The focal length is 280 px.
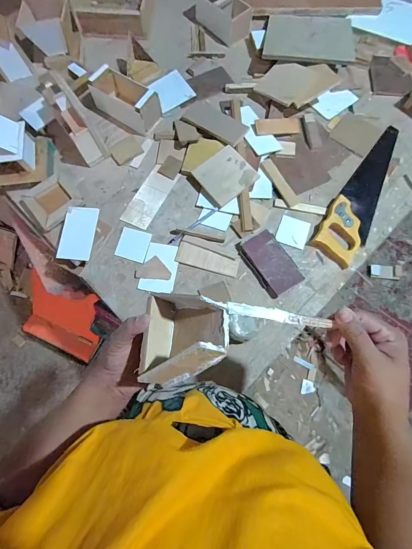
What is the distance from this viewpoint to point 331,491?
0.259 m

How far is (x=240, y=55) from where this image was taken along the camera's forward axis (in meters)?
0.788

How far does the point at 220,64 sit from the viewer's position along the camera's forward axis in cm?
77.4

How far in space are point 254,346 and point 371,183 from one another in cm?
47.7

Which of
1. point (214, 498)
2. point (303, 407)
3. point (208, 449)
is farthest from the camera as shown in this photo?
point (303, 407)

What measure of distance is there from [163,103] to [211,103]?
12.4 cm

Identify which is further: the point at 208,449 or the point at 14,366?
the point at 14,366

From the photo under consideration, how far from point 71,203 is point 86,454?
1.741 feet

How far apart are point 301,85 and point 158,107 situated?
357 mm

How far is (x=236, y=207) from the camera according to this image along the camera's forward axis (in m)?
0.644

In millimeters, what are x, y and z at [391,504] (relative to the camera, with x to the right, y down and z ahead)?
(181, 225, 274)

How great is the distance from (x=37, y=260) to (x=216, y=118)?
0.579 meters

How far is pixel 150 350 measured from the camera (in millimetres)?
297

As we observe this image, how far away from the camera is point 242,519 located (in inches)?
8.28

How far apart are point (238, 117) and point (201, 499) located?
2.442 ft

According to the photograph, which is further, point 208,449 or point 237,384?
point 237,384

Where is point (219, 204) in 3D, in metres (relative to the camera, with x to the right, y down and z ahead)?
(0.032, -0.160, 0.647)

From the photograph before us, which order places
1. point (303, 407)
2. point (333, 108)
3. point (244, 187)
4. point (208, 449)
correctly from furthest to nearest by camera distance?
point (303, 407)
point (333, 108)
point (244, 187)
point (208, 449)

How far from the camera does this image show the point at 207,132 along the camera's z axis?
2.247 ft

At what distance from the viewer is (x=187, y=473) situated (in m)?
0.238

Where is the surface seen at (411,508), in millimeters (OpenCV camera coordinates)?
(199, 227, 273)

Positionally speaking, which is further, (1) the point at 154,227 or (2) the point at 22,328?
(2) the point at 22,328

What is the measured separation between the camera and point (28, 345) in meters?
1.266
